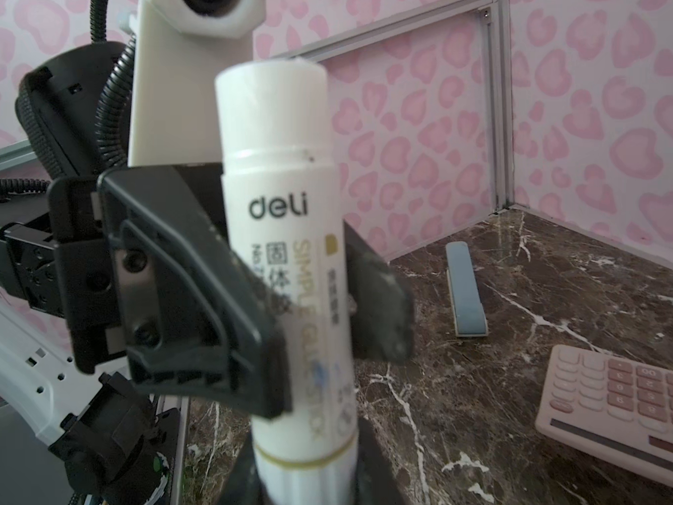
If something moved straight from the lens to each object at the same pace, which trip, to the white tube seen at 280,171 or the pink calculator seen at 624,410, would be quicker?
Answer:
the white tube
After rotating this photo by 360 degrees, is the white tube seen at 280,171 to the left or right of the pink calculator seen at 624,410?
Answer:
left
If the photo were flipped upside down, which of the pink calculator seen at 624,410 or the white tube seen at 280,171 would end up nearer the bottom edge?
Answer:
the white tube
